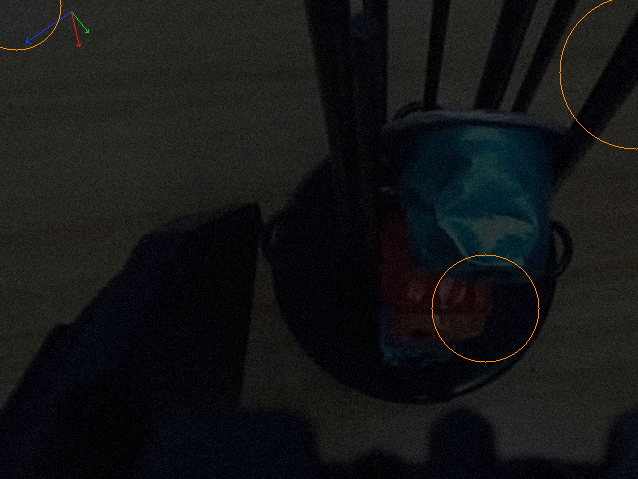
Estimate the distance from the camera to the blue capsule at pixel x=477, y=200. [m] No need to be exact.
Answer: 0.11 m, roughly.
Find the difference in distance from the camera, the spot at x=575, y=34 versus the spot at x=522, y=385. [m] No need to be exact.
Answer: The spot at x=575, y=34 sits 0.04 m further back.
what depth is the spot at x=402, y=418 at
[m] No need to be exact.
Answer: Roughly 0.26 m.
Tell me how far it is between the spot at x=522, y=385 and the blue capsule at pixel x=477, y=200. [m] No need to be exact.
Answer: 0.18 m or so.
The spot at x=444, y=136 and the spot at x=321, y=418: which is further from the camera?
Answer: The spot at x=321, y=418 is more distant.
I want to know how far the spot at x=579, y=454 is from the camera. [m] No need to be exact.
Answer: That's 0.25 m.
